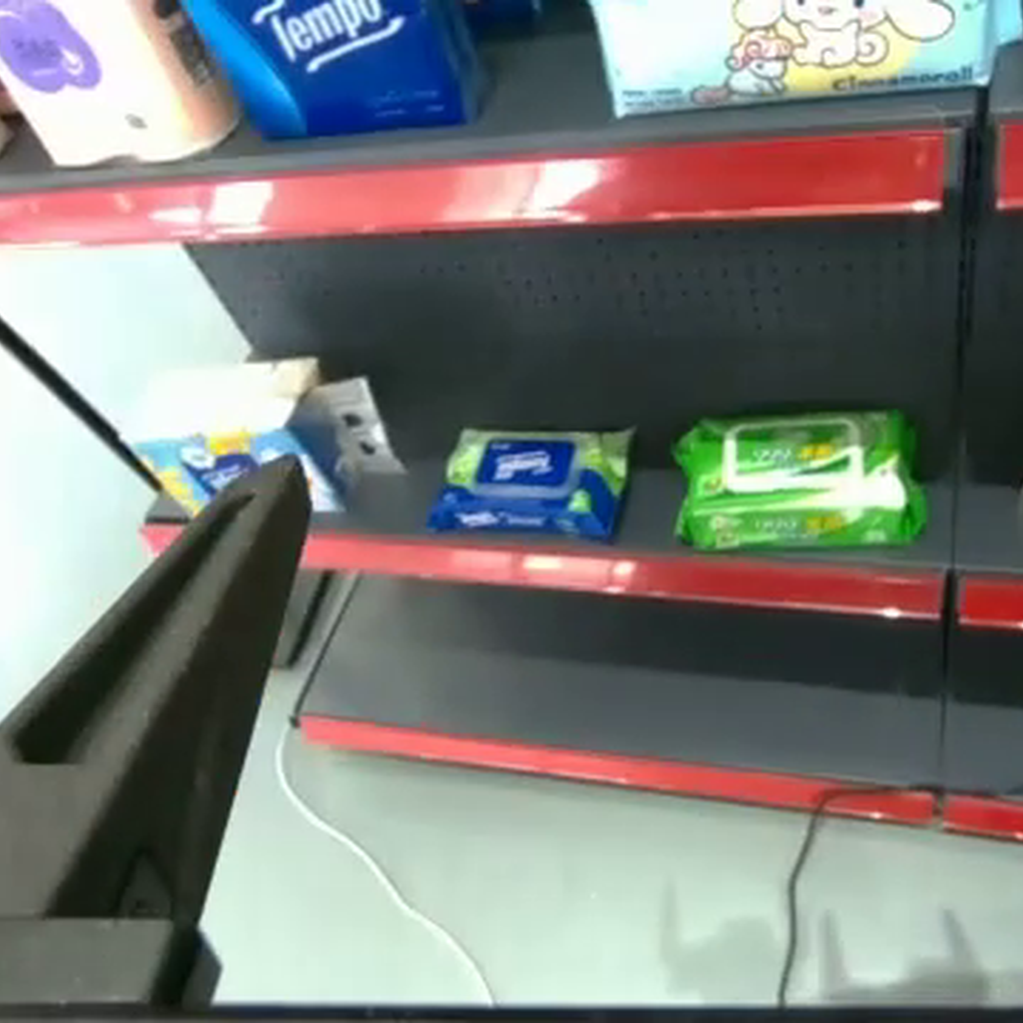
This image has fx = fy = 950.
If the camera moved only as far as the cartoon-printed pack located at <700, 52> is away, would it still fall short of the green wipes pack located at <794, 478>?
yes
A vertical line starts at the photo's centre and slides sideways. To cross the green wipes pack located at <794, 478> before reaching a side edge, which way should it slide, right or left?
right
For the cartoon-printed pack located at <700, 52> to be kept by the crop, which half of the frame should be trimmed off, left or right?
left
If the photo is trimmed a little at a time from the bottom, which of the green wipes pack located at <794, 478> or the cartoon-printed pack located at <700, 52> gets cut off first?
the green wipes pack
